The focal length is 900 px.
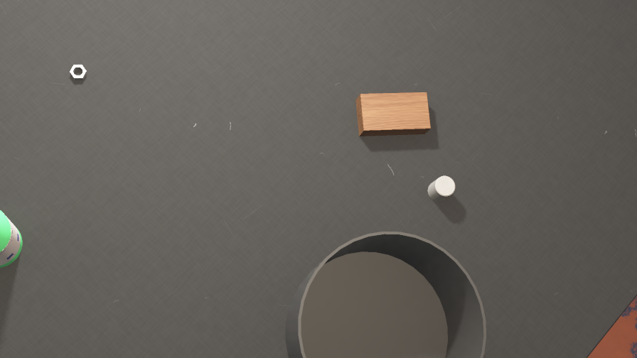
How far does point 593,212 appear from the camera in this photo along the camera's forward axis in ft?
3.676

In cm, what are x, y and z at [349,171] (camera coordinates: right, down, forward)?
(3.7, -0.9, 107.7)

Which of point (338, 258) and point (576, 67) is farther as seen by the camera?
point (576, 67)

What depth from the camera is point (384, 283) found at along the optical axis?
105.0 cm

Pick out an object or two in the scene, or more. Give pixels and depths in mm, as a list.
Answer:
- block (392,114): 1074 mm
- nut (78,67): 1041 mm
- cylinder (441,188): 1058 mm

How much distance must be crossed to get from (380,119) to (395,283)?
195 millimetres

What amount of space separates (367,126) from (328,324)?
23.7cm

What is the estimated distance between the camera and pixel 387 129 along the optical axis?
1.069 m

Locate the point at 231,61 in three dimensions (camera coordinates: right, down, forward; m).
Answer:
(-0.105, -0.141, 1.081)

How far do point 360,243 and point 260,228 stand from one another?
5.09 inches

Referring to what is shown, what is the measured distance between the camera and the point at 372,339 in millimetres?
1033

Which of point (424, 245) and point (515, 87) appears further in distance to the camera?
point (515, 87)

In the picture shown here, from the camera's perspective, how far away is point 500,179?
43.63 inches

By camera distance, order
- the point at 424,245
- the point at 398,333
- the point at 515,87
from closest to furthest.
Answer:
the point at 424,245 → the point at 398,333 → the point at 515,87

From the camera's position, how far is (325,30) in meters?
1.111

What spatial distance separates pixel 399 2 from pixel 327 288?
0.375 metres

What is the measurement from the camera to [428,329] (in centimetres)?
104.7

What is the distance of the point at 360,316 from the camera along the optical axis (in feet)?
3.400
